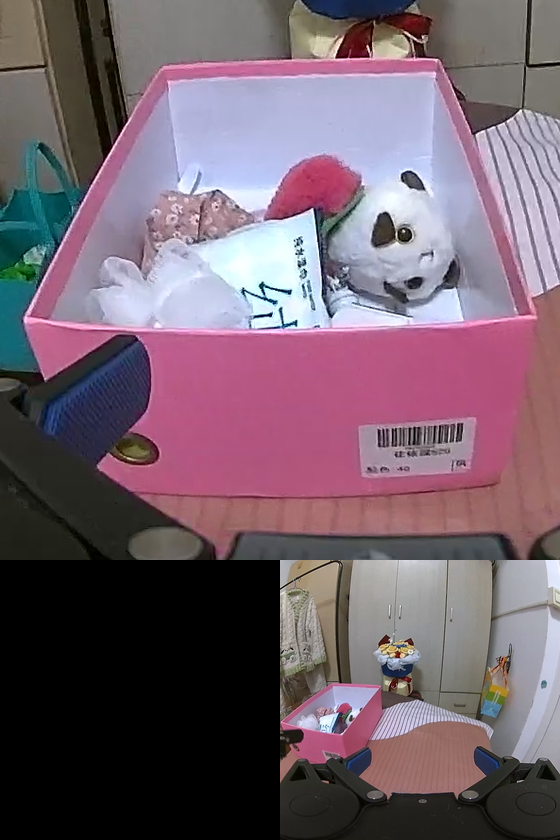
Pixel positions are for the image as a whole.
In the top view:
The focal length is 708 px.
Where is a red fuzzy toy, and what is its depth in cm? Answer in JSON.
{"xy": [314, 186], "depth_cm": 39.9}
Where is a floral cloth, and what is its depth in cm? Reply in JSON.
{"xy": [195, 214], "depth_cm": 40.2}
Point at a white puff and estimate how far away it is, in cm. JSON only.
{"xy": [162, 295], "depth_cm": 30.1}
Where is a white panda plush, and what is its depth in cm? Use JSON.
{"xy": [398, 238], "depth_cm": 39.1}
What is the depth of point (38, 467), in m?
0.071
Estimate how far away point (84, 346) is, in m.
0.253
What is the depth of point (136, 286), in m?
0.312
